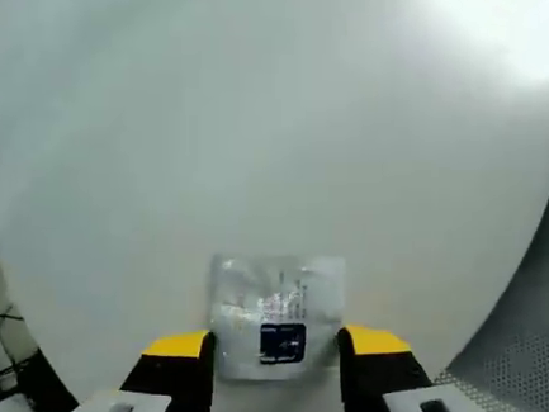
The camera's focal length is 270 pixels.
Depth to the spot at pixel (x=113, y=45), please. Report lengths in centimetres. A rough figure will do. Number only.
15
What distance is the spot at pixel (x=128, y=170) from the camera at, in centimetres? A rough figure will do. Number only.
13
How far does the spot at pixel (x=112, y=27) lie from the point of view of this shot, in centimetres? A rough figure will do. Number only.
15
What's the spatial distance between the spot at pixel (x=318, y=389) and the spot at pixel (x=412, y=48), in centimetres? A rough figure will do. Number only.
22
